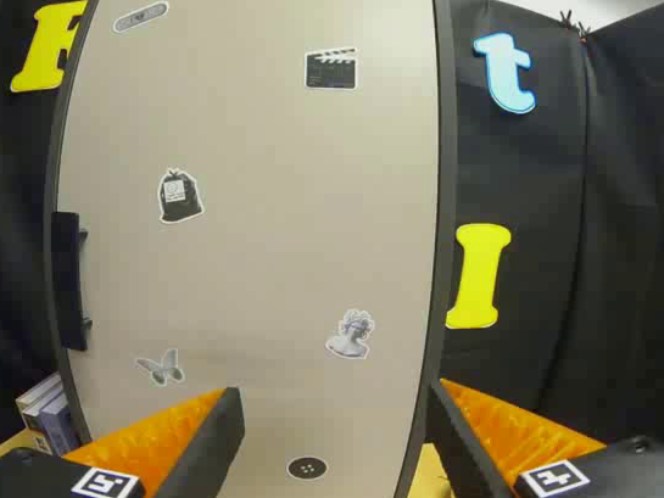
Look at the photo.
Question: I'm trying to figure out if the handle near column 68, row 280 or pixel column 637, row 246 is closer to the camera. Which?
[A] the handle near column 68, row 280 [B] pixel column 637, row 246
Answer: A

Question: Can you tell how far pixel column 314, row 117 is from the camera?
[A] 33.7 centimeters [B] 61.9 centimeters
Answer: A

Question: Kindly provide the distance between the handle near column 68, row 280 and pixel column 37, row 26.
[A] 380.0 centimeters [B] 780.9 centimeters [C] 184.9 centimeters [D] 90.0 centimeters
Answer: D

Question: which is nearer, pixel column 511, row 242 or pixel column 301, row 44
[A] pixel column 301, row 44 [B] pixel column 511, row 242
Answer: A

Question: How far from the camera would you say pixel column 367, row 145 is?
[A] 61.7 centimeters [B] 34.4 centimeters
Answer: B

